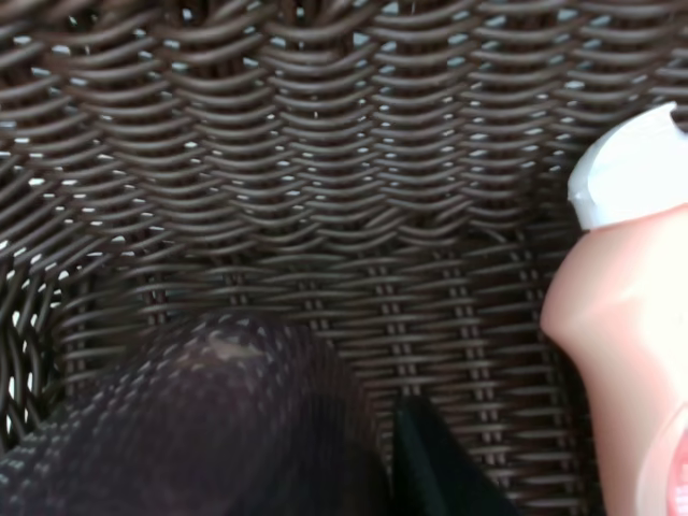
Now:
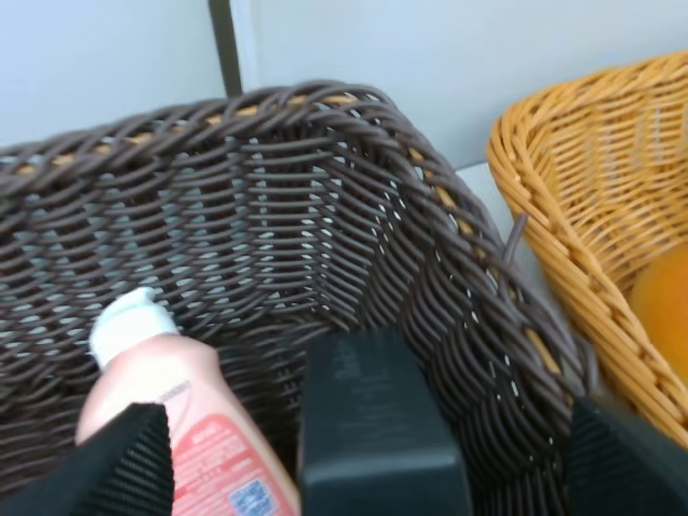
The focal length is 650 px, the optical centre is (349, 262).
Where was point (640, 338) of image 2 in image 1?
out of view
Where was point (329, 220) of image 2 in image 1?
out of view
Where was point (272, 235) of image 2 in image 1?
out of view
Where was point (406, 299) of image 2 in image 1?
out of view
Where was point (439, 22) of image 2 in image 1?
out of view
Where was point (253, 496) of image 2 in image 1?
out of view
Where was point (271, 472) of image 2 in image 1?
out of view
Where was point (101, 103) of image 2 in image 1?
out of view
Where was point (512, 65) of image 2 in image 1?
out of view
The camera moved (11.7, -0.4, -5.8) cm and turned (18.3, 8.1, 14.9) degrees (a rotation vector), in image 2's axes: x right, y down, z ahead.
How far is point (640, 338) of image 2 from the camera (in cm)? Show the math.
In image 1: out of view, so can't triangulate
Estimated depth ≈ 20.9 cm
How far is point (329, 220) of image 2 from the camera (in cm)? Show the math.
In image 1: out of view, so can't triangulate
Estimated depth ≈ 24.1 cm
